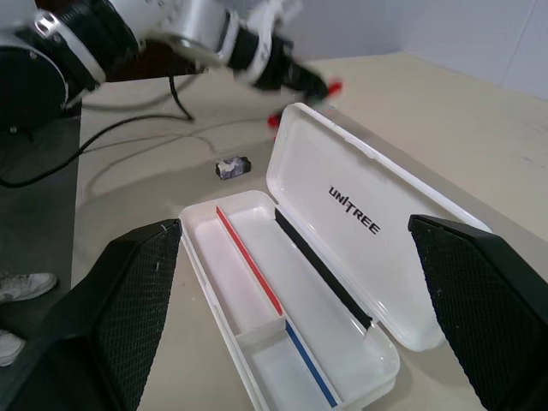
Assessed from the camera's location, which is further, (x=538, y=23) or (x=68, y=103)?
(x=538, y=23)

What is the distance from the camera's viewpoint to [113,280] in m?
0.06

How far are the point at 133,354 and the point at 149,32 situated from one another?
0.30m

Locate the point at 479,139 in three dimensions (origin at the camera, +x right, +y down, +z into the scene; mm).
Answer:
(319, -100, 503)

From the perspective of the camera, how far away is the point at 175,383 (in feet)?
0.67

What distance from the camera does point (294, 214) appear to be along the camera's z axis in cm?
31.1

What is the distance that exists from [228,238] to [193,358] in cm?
11.0

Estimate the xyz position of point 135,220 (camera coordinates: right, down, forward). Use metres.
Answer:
(-0.132, 0.015, 0.329)

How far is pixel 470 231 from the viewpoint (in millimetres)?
78

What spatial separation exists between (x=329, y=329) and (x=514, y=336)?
0.18 meters

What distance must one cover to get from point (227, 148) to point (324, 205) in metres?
0.21

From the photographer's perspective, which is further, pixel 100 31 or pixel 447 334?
pixel 100 31

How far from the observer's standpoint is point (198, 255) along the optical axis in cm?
28.2

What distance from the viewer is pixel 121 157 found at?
1.385 ft

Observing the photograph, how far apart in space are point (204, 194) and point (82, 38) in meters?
0.18

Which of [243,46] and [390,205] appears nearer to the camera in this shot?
[390,205]

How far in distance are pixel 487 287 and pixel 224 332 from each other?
0.19m

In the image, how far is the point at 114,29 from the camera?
26.7cm

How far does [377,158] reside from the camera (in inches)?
8.75

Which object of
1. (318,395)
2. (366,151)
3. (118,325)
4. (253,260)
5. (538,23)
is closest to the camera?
(118,325)

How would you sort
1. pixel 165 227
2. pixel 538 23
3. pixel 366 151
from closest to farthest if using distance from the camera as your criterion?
pixel 165 227, pixel 366 151, pixel 538 23

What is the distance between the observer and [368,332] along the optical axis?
0.22 meters

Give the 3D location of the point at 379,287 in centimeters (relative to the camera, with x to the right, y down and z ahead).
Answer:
(7.7, 5.8, 23.4)
